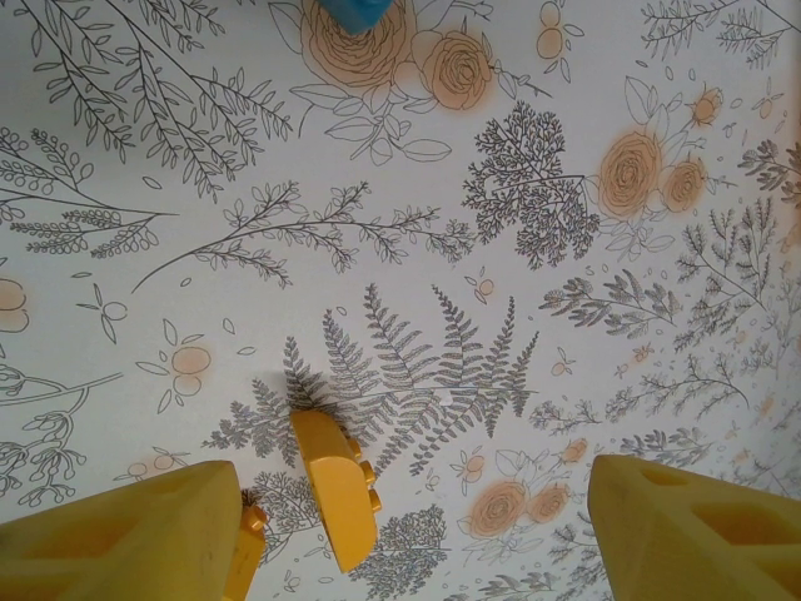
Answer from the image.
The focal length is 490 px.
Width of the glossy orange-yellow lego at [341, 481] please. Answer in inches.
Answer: 1.0
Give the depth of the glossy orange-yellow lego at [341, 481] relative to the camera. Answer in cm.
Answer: 18.3
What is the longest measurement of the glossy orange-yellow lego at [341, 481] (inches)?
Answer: 2.4
